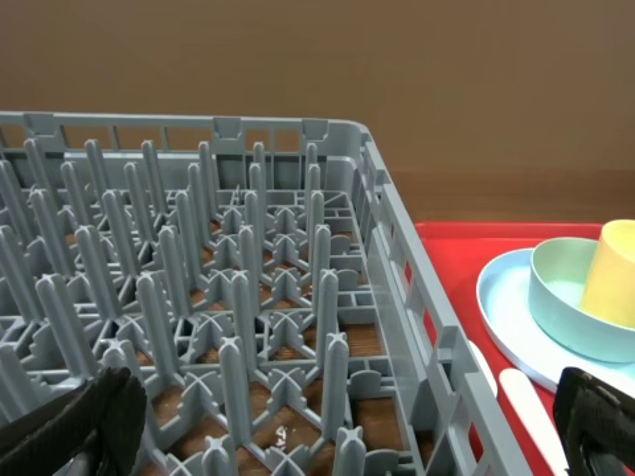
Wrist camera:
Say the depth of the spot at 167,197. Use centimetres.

The depth is 49.3 centimetres.

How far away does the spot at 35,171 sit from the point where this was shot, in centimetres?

42.8 centimetres from the camera.

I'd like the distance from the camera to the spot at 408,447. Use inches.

I'd say 9.8 inches.

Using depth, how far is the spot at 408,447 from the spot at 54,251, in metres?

Best guess: 0.302 metres.

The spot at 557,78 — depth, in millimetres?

Looks like 571 millimetres.

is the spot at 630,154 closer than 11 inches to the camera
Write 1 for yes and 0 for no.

0

